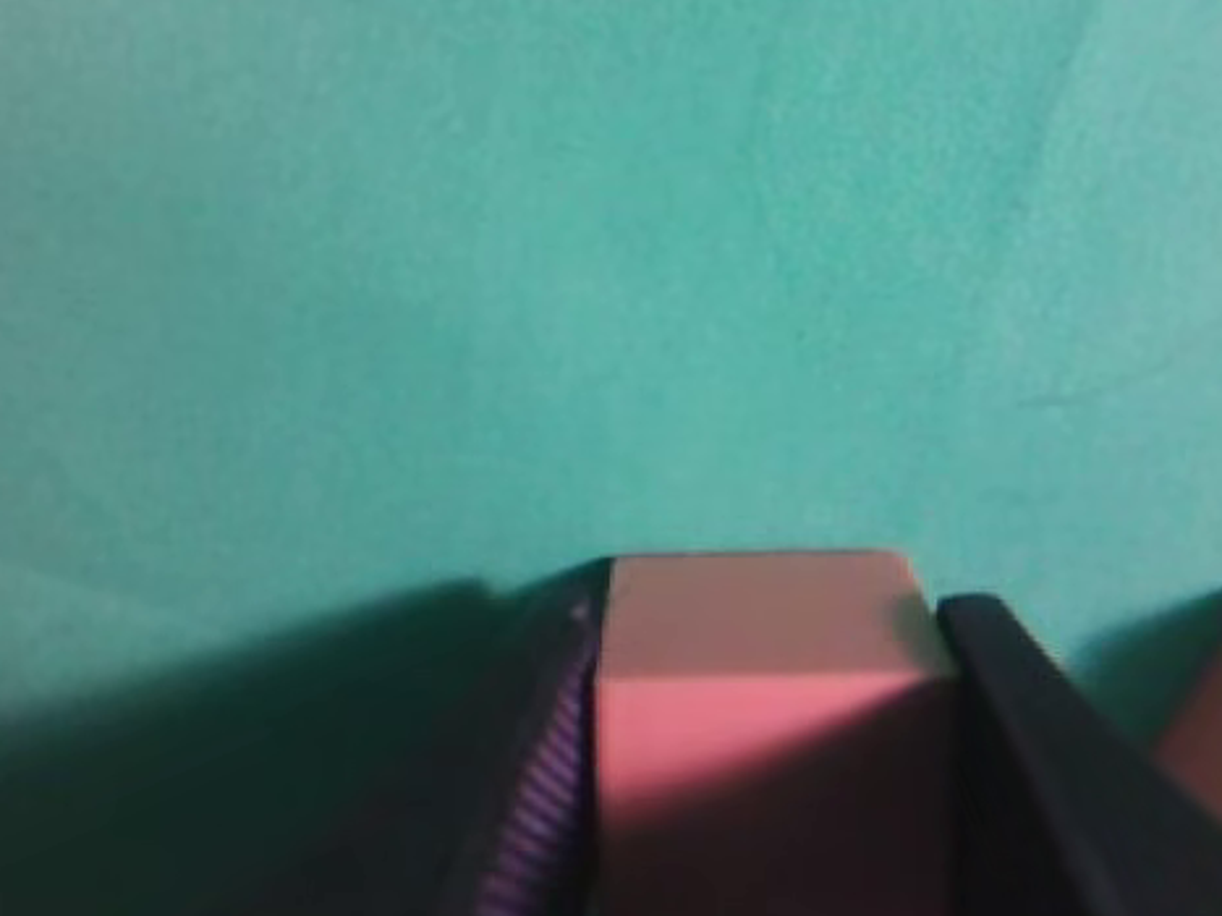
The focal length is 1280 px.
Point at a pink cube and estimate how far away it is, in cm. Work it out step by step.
Position in the image: (775, 687)
Edge pixels: (597, 762), (948, 762)
Apparent size = 948 - 597 = 351 px
True size ≈ 2.7 cm
Distance from the camera = focal length × true size / apparent size = 1280 × 2.7 / 351 = 9.8 cm
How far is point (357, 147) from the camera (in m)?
0.130
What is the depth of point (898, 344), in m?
0.135
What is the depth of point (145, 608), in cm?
13.3
